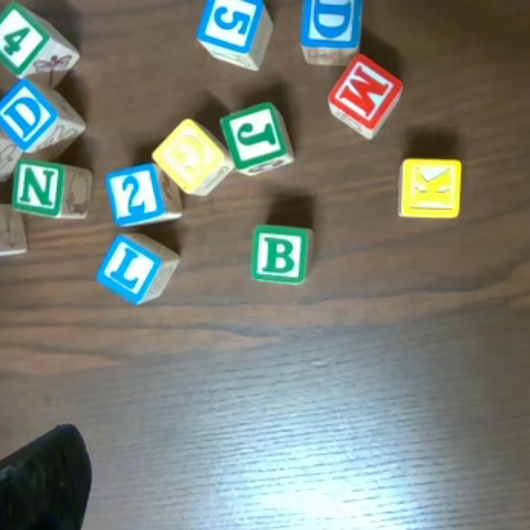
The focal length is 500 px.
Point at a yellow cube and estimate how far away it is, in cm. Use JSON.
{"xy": [192, 155], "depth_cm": 27.2}
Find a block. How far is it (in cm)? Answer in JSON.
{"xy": [365, 94], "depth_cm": 26.2}
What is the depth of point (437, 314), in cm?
30.1
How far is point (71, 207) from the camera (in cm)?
29.0
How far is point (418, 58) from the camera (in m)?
0.288
